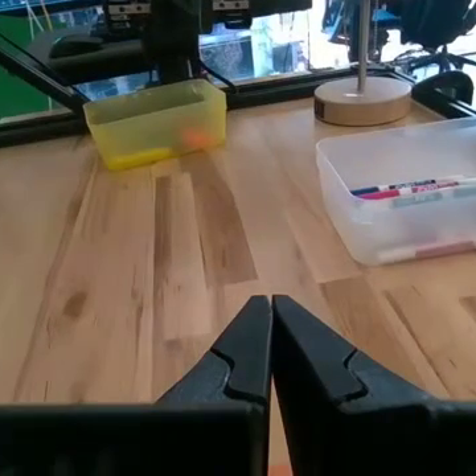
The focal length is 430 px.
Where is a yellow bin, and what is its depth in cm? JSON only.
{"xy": [152, 124], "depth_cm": 55.0}
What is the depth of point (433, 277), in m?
0.332
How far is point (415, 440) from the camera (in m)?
0.037
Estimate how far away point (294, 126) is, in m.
0.634
